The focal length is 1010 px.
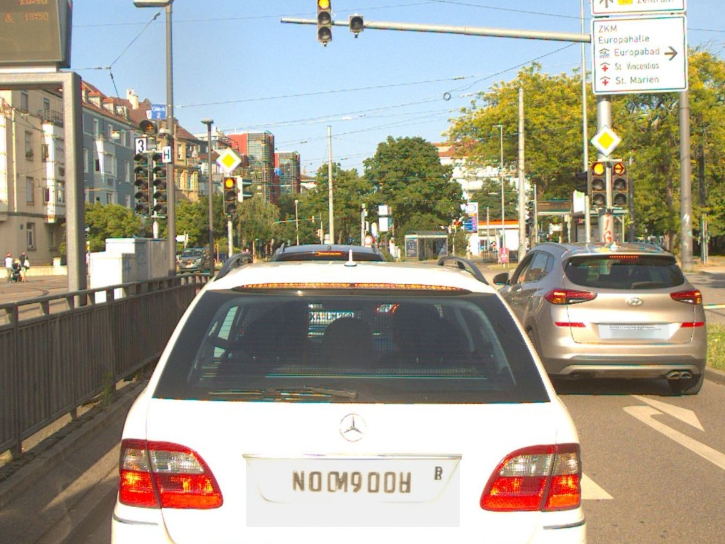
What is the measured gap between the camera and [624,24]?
18954 millimetres

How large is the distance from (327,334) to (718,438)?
19.6 feet

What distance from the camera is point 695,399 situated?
10822mm

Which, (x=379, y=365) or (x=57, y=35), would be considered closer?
(x=379, y=365)

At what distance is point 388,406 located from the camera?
3.31 metres

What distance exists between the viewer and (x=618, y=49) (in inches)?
747

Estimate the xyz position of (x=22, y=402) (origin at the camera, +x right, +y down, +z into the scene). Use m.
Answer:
(-2.16, 0.79, 6.41)

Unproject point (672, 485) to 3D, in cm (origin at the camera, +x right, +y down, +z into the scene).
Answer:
(210, 138, 687)

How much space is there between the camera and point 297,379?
345 cm

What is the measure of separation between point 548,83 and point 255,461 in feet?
224

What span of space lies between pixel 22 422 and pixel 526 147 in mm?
65194

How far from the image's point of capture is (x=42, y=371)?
6883 mm

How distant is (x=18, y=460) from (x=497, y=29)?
14.7 metres

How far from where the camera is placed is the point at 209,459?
330 centimetres

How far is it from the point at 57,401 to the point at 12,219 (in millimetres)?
72433

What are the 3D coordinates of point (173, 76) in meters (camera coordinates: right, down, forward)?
(-2.60, -2.56, 13.84)

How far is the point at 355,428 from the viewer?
129 inches

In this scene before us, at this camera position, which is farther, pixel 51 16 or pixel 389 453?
pixel 51 16

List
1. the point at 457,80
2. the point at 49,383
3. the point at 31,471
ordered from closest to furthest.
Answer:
the point at 31,471
the point at 49,383
the point at 457,80

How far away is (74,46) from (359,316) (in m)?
6.07

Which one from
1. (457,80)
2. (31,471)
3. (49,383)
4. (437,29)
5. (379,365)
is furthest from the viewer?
(457,80)

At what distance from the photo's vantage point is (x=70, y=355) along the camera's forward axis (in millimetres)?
7655
